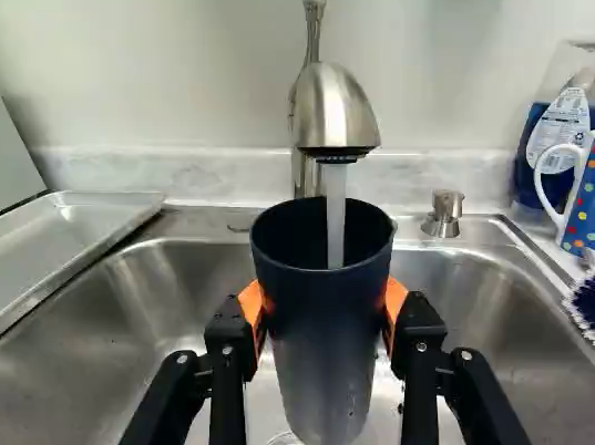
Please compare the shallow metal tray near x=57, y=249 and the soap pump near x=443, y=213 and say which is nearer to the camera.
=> soap pump
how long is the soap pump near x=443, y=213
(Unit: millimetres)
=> 68
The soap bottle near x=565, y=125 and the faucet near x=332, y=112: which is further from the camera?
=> soap bottle
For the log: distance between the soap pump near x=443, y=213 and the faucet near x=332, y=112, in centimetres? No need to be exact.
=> 28
